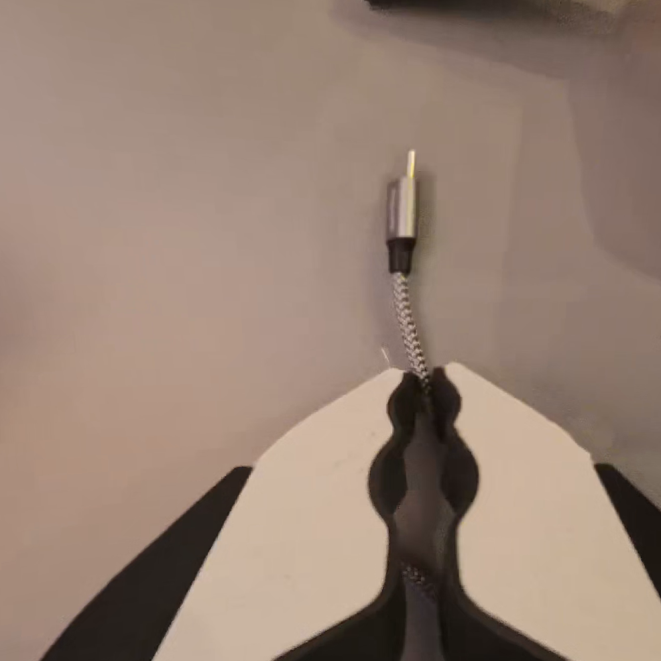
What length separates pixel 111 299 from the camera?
0.166 meters

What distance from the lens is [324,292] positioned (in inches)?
6.00

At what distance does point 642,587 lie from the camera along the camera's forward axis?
61 millimetres

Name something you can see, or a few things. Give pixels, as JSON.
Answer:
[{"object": "braided grey-and-white cable", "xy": [407, 311]}]

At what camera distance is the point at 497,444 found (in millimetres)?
92

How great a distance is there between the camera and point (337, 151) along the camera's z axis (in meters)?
0.157

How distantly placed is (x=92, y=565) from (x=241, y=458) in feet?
0.173

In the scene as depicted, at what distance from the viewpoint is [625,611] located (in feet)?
0.191

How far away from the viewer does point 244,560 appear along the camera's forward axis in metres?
0.075

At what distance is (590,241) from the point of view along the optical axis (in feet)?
0.450

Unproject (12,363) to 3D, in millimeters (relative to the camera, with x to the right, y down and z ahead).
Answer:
(-86, 13, 170)

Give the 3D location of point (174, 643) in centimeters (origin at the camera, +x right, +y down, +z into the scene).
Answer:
(-1.8, 3.9, 6.4)

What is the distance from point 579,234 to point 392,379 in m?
0.067
